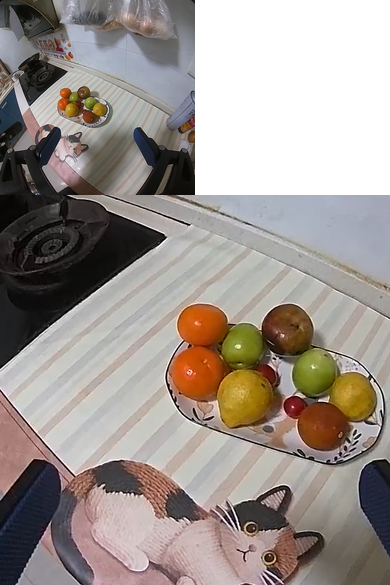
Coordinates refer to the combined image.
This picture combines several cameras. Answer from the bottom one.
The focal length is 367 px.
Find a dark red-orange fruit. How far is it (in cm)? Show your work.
Position in the image: (323, 425)
Edges: (309, 446), (335, 406)
Size in the image = √((335 - 309)² + (446 - 406)²) = 48 px
Real size ≈ 5.1 cm
Distance = focal length × real size / size in the image = 367 × 5.1 / 48 = 39.0 cm
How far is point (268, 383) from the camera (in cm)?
40.2
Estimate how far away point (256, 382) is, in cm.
39.3
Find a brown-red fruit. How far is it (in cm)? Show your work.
Position in the image: (288, 329)
Edges: (276, 306), (300, 354)
Size in the image = √((300 - 276)² + (354 - 306)²) = 54 px
Real size ≈ 6.4 cm
Distance = focal length × real size / size in the image = 367 × 6.4 / 54 = 43.5 cm
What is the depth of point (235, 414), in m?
0.392
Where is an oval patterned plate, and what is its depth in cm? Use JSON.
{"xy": [354, 449], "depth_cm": 38.4}
